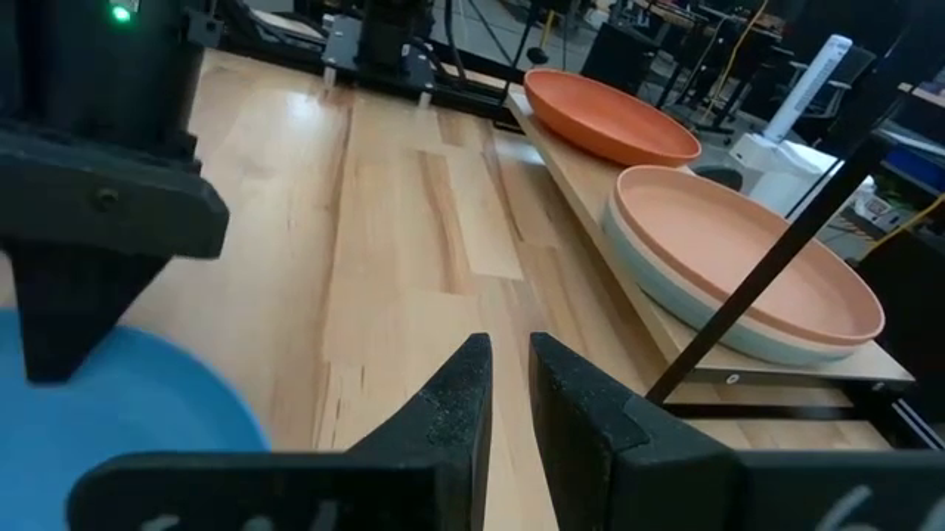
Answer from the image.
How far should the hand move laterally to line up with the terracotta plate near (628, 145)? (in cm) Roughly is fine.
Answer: 13 cm right
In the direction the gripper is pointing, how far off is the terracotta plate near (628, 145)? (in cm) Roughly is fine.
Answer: 35 cm
